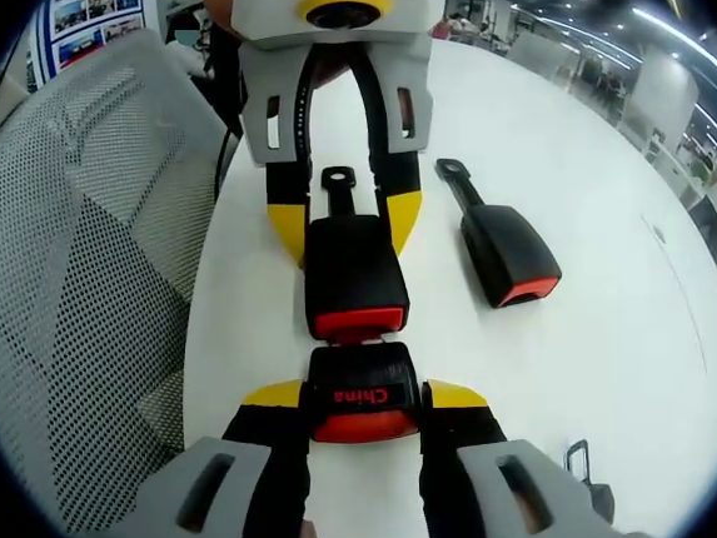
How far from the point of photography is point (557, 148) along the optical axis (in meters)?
0.29

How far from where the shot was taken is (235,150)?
248 millimetres

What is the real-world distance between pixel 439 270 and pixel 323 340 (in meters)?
0.09

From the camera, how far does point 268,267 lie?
166mm

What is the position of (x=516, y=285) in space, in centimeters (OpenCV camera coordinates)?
(8.7, 0.9, 12.8)

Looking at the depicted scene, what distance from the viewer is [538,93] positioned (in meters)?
0.46

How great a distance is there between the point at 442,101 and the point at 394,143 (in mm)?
299

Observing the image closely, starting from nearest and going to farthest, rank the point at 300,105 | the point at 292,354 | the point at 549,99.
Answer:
1. the point at 300,105
2. the point at 292,354
3. the point at 549,99

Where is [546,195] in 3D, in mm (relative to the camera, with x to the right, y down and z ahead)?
(201, -79, 225)

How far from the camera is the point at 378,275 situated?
0.13m

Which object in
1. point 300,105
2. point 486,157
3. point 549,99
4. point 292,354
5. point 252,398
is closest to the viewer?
point 252,398

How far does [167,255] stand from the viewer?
0.16 metres

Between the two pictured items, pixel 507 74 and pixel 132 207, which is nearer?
pixel 132 207

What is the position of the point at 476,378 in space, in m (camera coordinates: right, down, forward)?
(0.066, 0.061, 0.129)

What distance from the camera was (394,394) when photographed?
10.4 cm

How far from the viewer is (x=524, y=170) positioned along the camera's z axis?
0.24m

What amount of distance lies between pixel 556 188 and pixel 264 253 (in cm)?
31.0

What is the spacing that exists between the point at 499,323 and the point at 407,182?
104 mm

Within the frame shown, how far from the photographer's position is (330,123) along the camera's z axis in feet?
0.92

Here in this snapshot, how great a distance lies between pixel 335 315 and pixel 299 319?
0.116 feet

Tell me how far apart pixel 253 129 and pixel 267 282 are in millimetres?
92

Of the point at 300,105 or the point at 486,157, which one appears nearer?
the point at 300,105

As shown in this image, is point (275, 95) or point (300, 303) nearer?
point (275, 95)
